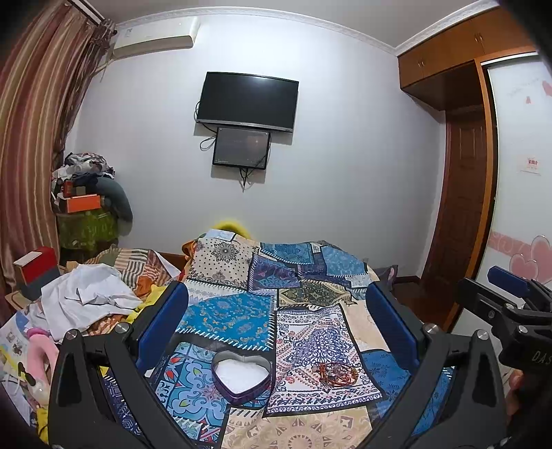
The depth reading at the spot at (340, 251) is 1.0 meters.
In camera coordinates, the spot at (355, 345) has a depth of 0.4 meters.
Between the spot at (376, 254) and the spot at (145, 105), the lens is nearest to the spot at (145, 105).
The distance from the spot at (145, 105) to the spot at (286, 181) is 1.4 meters.
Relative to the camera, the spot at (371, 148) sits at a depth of 1.7 meters.
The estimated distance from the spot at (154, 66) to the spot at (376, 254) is 2.8 meters.
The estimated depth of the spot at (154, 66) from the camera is 1.3 meters.
